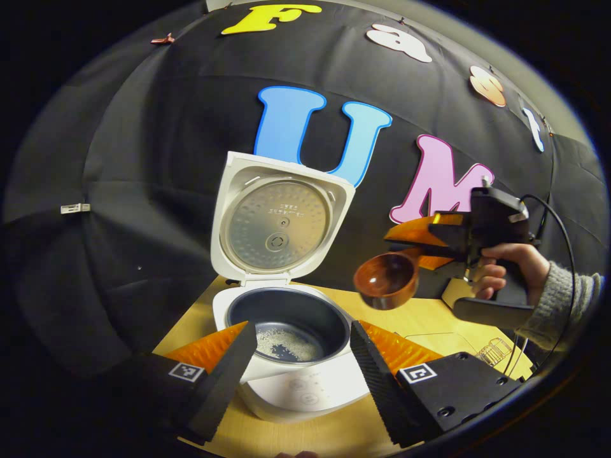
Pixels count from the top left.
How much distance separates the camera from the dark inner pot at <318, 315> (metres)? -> About 0.368 metres from the camera.
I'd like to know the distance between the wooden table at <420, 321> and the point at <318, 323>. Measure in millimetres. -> I'd say 461 millimetres.
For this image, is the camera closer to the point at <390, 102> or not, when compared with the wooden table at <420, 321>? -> yes
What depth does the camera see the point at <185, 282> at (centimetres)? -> Close to 60.2 centimetres.
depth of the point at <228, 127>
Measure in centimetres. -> Close to 41.5 centimetres.
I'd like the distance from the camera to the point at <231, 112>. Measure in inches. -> It's 15.7 inches away.
